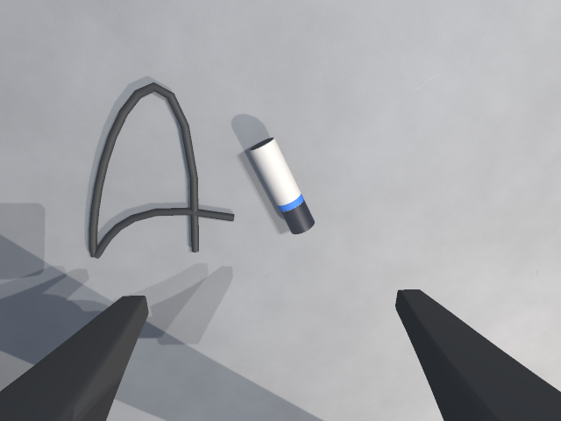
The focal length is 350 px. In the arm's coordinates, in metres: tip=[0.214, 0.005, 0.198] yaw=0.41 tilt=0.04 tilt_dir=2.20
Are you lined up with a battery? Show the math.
Battery: pixel (282, 185)
Spot straight below the gripper: (272, 195)
Offset right in the image ~ 0.007 m
Offset up in the image ~ 0.008 m
Image right, in the arm's axes = (cos(yaw), sin(yaw)) = (cos(0.41), sin(0.41)) = (0.917, 0.399)
Image up, in the arm's axes = (-sin(yaw), cos(yaw)) = (-0.399, 0.917)
Move = offset right * image right + offset up * image up = 0.007 * (0.917, 0.399) + 0.008 * (-0.399, 0.917) = (0.003, 0.010) m
Target = tip + move = (0.214, 0.005) + (0.003, 0.010) = (0.217, 0.015) m
Length of the move = sqrt(0.003**2 + 0.010**2) = 0.010 m
Lined up (within 0.02 m)? 0.010 < 0.02, so yes
